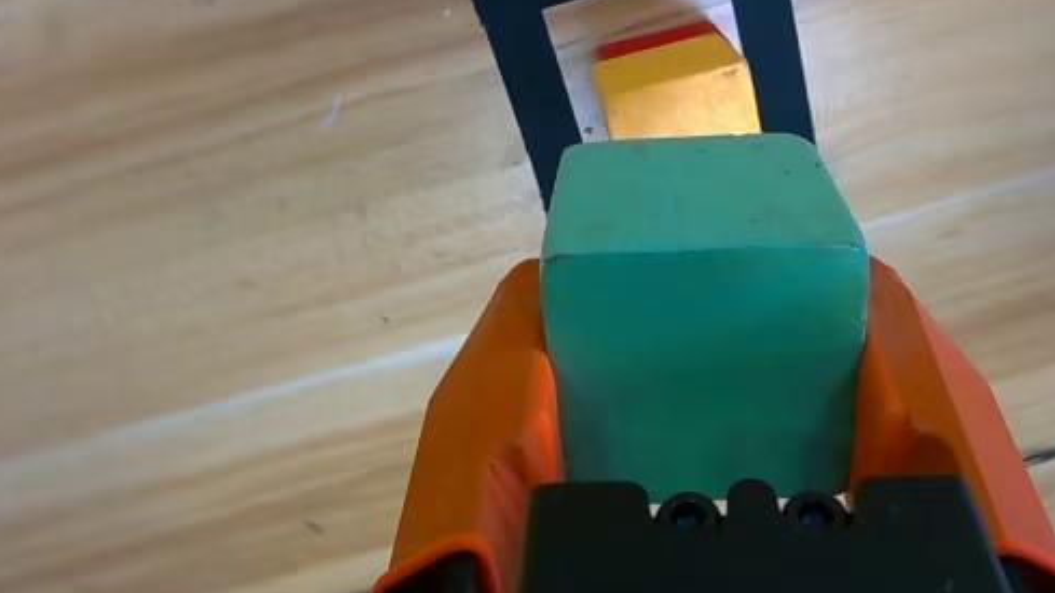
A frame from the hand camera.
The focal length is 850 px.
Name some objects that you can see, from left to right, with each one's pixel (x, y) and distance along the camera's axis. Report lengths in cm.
1. red block: [620, 48]; 28.9 cm
2. yellow block: [695, 85]; 21.5 cm

